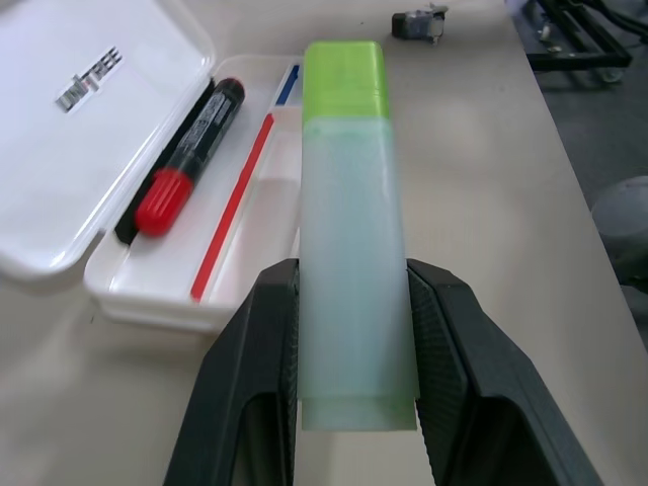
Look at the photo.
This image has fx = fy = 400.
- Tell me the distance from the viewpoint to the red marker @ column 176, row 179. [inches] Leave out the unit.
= 7.6
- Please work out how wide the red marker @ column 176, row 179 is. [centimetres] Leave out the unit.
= 1.6
